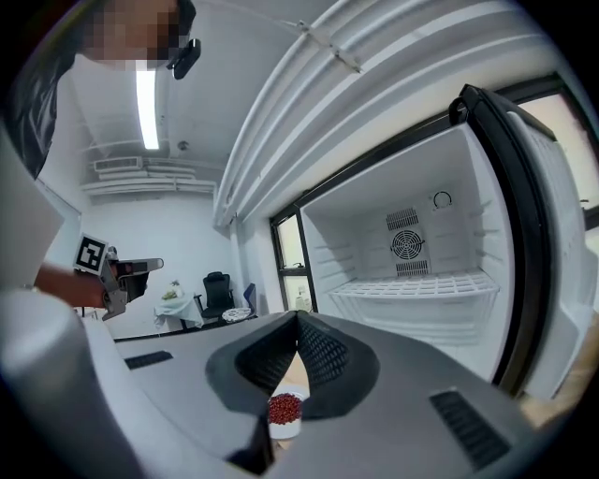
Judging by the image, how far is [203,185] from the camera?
2247 millimetres

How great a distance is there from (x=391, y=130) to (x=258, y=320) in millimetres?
1224

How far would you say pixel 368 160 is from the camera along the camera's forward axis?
0.210 meters

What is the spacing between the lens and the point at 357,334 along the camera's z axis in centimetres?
6.8

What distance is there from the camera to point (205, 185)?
89.41 inches

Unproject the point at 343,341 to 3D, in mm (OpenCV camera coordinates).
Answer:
(23, 52, 62)

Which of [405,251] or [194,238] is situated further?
[194,238]

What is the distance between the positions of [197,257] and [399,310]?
2.825 meters

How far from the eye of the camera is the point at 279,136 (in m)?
0.932

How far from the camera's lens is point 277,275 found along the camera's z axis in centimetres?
208.6

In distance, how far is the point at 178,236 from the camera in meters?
2.058

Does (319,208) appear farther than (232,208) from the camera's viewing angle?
No

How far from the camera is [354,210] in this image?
0.412 metres

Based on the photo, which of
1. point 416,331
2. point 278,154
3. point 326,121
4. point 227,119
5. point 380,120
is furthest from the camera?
point 227,119

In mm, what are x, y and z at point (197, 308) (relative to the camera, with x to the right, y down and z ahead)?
(-1527, 996, 1726)

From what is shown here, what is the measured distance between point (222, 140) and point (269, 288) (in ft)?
8.181

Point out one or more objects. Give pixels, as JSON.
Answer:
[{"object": "red plate", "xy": [284, 412]}]

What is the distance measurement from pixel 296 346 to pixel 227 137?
2754 mm
